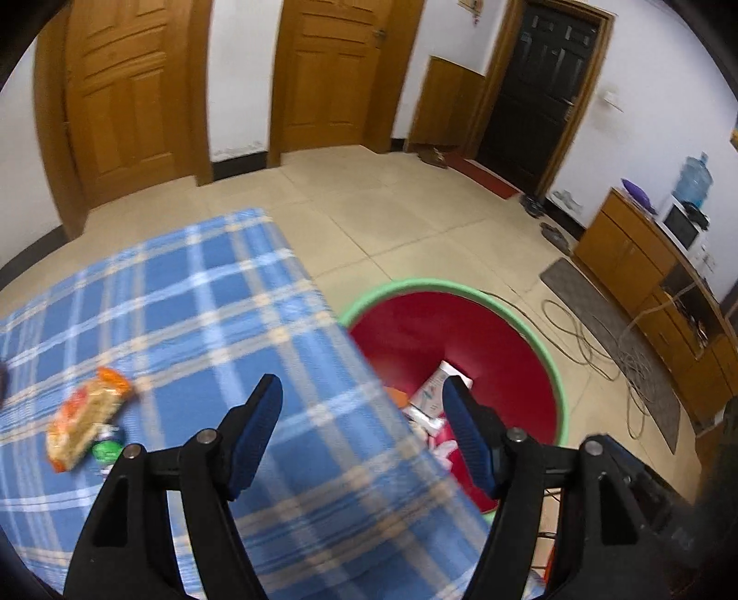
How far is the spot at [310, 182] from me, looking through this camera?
149 cm
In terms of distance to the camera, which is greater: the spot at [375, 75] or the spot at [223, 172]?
the spot at [375, 75]
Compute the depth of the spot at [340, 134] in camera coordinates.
187 cm
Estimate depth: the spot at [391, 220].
135 cm
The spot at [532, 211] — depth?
182 cm
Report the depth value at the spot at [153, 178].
124 cm
